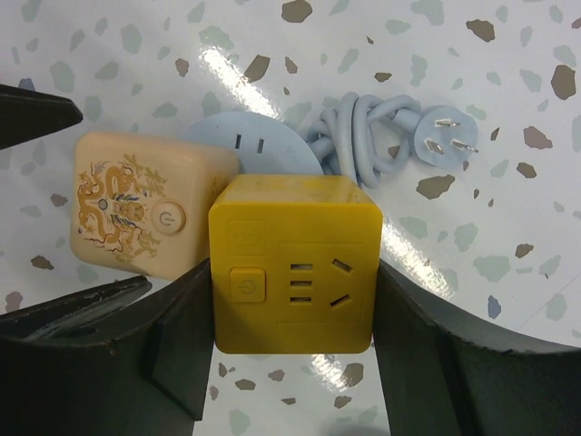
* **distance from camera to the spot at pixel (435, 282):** 0.24 metres
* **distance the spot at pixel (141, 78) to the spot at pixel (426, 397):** 0.23 metres
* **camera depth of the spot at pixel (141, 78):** 0.23 metres
